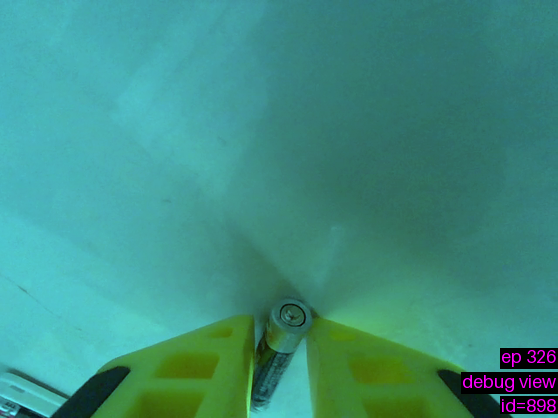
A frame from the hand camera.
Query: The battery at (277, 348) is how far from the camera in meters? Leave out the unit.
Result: 0.086
